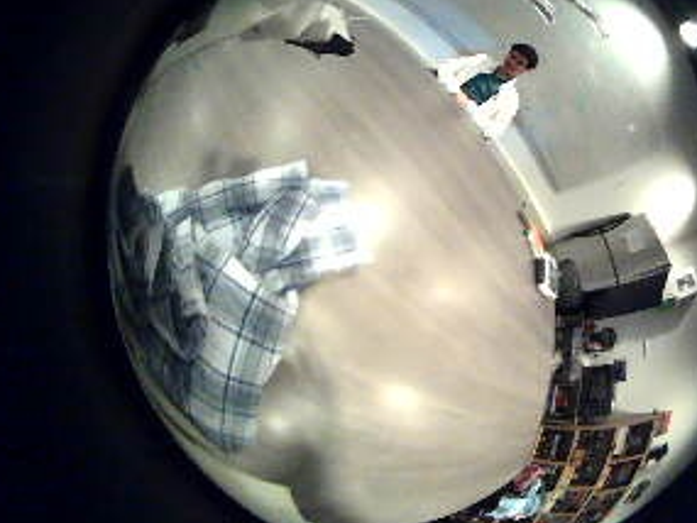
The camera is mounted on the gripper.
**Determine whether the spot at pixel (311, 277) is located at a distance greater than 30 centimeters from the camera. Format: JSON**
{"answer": false}

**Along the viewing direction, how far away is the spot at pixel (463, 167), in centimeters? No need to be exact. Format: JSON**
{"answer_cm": 37}

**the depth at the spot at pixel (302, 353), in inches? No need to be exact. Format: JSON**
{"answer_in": 8}

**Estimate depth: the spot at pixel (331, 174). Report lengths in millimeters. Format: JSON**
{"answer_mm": 247}

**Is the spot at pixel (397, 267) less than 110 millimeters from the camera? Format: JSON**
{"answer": false}

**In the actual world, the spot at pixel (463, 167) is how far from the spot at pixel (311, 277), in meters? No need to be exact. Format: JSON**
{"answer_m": 0.44}

